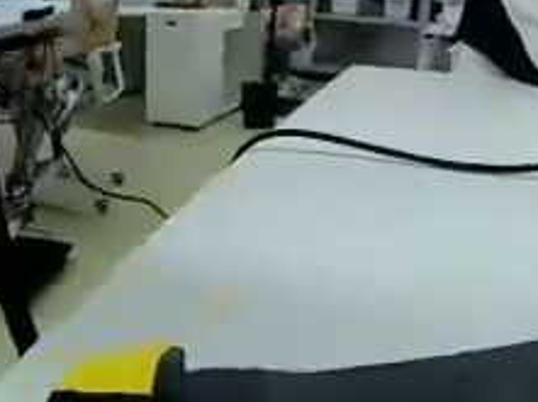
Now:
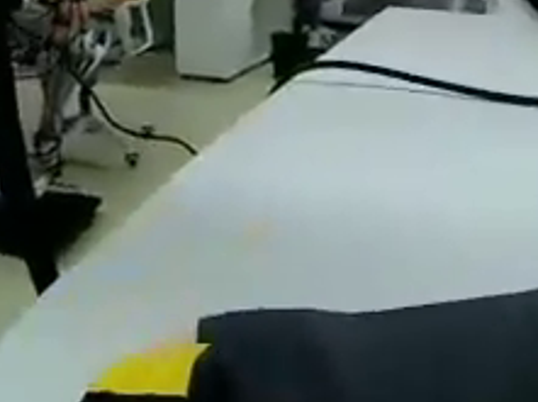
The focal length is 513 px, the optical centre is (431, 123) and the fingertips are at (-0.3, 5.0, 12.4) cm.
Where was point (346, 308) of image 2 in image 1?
[300, 368]
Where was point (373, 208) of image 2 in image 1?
[327, 277]
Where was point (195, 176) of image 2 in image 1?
[167, 241]
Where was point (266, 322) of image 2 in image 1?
[226, 378]
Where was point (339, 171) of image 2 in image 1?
[296, 242]
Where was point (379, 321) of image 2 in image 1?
[330, 378]
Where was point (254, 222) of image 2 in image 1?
[218, 290]
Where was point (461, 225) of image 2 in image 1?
[406, 293]
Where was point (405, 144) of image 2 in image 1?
[359, 216]
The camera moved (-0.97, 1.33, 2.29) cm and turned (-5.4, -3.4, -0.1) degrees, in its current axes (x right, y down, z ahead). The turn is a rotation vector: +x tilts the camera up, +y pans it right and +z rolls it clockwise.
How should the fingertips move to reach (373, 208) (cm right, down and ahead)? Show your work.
In image 1: (327, 277)
Lens distortion: too large to triangulate
Depth by eye ≈ 21.4 cm
Right of the camera = (x - centre x) * depth / focal length = (373 - 431) * 21.4 / 513 = -2.4 cm
Down from the camera = (y - centre y) * depth / focal length = (208 - 123) * 21.4 / 513 = 3.5 cm
From the fingertips = (right, down, depth) - fingertips = (-2.4, 3.5, 21.4) - (-0.3, 5.0, 12.4) = (-2.1, -1.5, 9.0) cm
Between the fingers? no
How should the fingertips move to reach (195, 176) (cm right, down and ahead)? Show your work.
In image 1: (167, 241)
Lens distortion: too large to triangulate
Depth by eye ≈ 22.5 cm
Right of the camera ≈ -11.2 cm
Down from the camera ≈ 2.5 cm
From the fingertips = (right, down, depth) - fingertips = (-11.2, 2.5, 22.5) - (-0.3, 5.0, 12.4) = (-10.9, -2.5, 10.1) cm
Between the fingers? no
